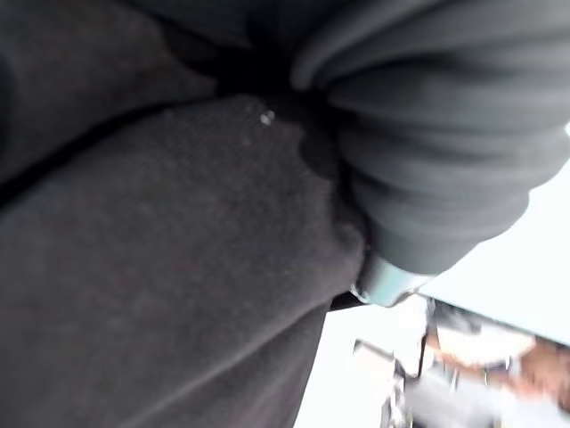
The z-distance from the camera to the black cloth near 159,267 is 2.2 in.
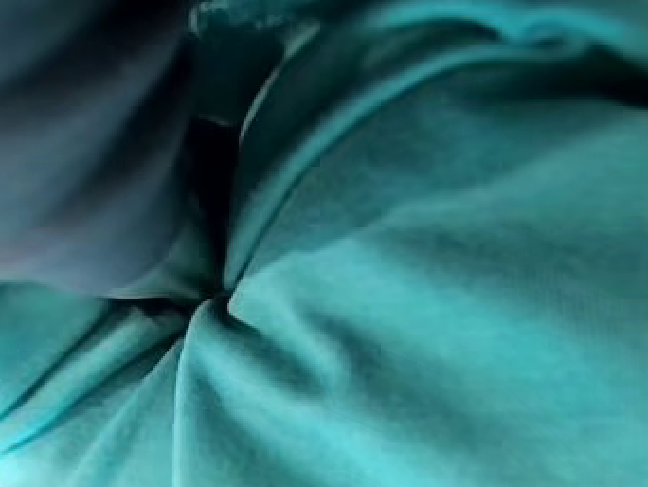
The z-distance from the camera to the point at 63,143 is 3.1 in.
